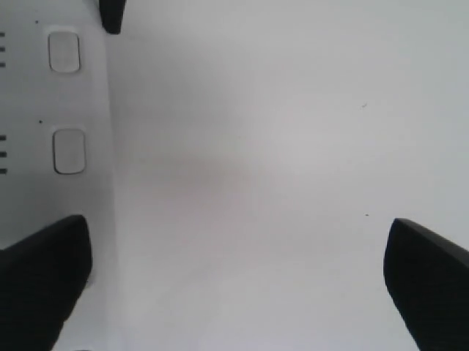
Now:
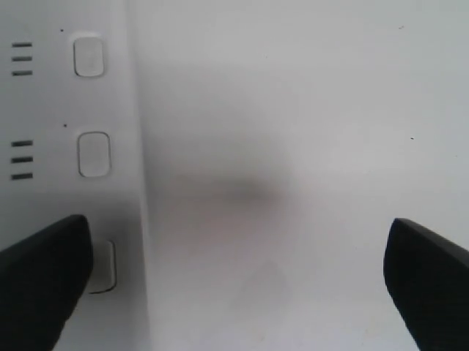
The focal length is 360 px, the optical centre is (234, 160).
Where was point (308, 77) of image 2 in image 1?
[277, 156]
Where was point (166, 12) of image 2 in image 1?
[143, 86]
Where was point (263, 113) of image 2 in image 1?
[235, 192]
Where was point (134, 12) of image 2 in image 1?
[110, 86]
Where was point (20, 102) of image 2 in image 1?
out of view
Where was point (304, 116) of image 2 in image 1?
[272, 194]
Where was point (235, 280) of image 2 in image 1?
out of view
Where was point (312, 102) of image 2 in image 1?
[280, 180]
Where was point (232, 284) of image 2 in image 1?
out of view
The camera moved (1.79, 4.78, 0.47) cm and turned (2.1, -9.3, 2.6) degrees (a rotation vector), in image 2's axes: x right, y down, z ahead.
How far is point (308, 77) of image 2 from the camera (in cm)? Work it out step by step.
In image 1: (277, 156)
Lens distortion: small
With the camera's turn undone = (277, 156) rotated by (-2.1, 9.3, -2.6) degrees = (338, 166)
Parallax in y = 166 - 77 = 89 px
Pixels from centre = 166 - 160 = 6 px
Depth = (focal length * move down - pixels from centre * move ahead) / parallax = (360 * 4.78 - 6 * 0.47) / 89 = (1720.8 - 2.82) / 89 = 1717.98 / 89 = 19.3 cm
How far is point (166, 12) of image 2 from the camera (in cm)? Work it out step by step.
In image 1: (143, 86)
Lens distortion: small
With the camera's turn undone = (143, 86) rotated by (-2.1, 9.3, -2.6) degrees = (201, 104)
Parallax in y = 104 - 12 = 92 px
Pixels from centre = 104 - 160 = -56 px
Depth = (focal length * move down - pixels from centre * move ahead) / parallax = (360 * 4.78 - (-56) * 0.47) / 92 = (1720.8 - (-26.32)) / 92 = 1747.12 / 92 = 19.0 cm
